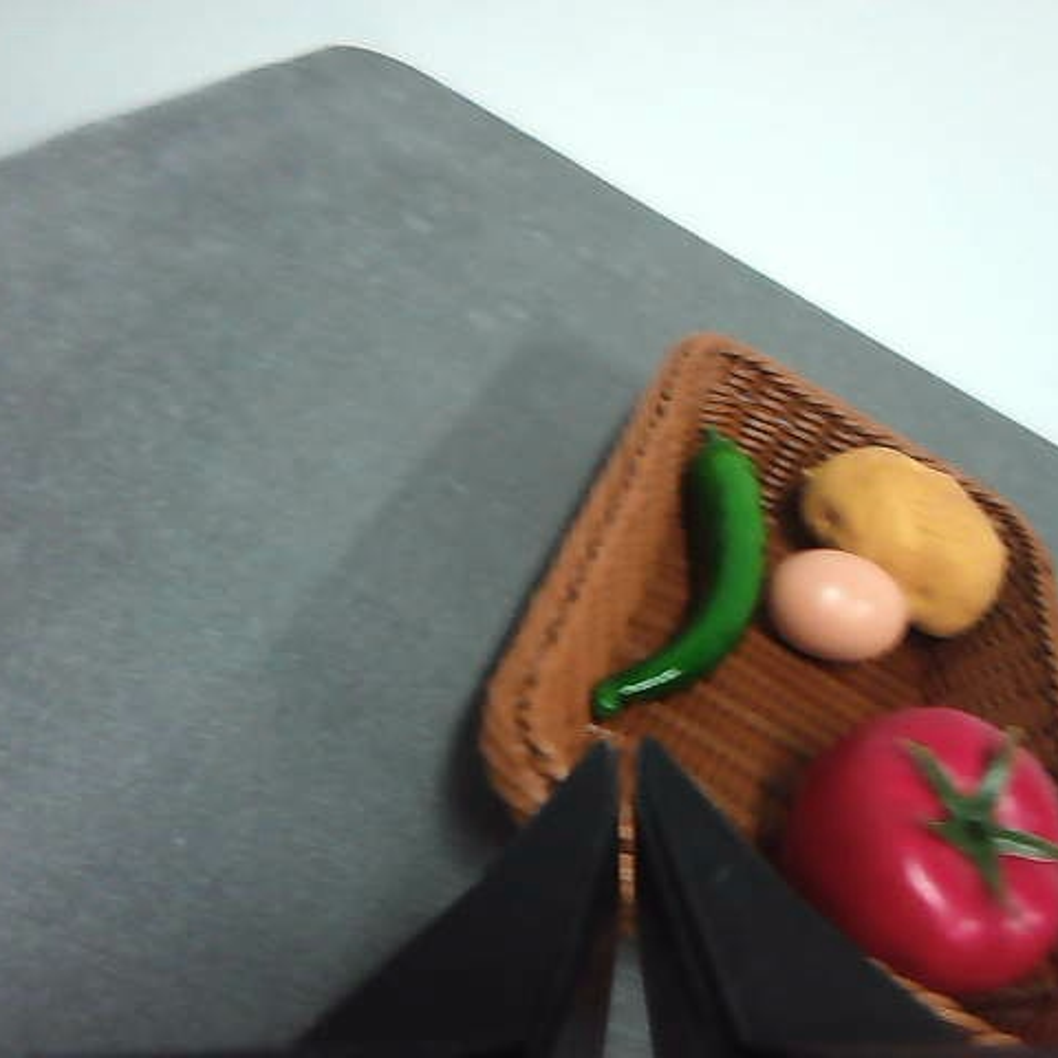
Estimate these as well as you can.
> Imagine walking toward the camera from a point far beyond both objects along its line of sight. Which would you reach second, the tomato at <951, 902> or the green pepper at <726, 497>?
the tomato
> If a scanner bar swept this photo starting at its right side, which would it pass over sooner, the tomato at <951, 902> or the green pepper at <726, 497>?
the tomato
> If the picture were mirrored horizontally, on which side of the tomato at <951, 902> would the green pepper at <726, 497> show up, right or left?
right
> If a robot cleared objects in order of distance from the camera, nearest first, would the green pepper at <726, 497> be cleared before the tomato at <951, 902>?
no
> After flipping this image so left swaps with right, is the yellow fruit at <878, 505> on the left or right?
left
